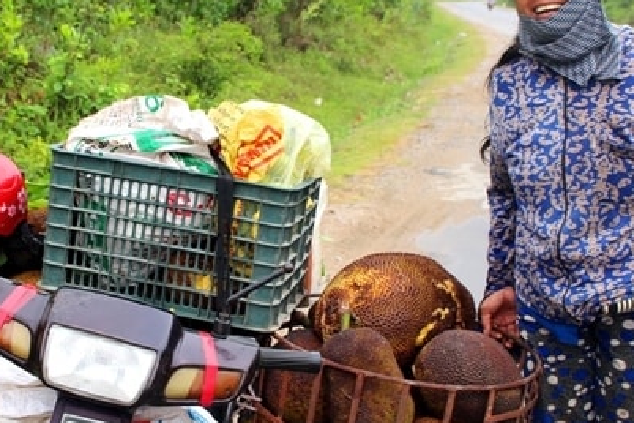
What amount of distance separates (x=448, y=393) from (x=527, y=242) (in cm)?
52

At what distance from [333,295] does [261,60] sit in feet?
31.8

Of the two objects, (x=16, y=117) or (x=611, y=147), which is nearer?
(x=611, y=147)

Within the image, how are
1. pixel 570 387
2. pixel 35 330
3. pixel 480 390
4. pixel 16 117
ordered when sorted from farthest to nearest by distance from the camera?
pixel 16 117
pixel 570 387
pixel 480 390
pixel 35 330

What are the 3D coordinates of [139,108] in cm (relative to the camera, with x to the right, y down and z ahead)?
(-42, -24, 236)

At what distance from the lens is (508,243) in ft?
8.79

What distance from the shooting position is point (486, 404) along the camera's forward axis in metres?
2.15

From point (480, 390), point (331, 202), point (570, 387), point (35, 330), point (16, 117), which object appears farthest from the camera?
point (331, 202)

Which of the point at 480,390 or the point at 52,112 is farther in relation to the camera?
the point at 52,112

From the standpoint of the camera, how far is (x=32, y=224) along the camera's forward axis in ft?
8.66

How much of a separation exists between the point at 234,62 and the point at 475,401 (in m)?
7.76

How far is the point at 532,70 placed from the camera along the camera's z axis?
240 cm

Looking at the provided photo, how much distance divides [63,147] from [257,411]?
2.45 feet

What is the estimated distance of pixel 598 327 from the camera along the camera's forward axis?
2.45 metres

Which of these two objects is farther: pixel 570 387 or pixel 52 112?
pixel 52 112

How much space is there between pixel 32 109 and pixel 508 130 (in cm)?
399

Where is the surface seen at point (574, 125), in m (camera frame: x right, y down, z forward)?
(0.58, -0.19, 2.31)

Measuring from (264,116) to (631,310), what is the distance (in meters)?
0.94

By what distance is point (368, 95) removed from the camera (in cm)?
1335

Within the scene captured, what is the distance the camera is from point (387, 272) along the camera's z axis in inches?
98.9

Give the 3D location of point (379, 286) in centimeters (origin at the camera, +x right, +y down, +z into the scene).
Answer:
(15, 18, 247)

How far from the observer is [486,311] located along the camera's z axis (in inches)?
108

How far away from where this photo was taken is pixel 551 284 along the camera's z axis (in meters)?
2.42
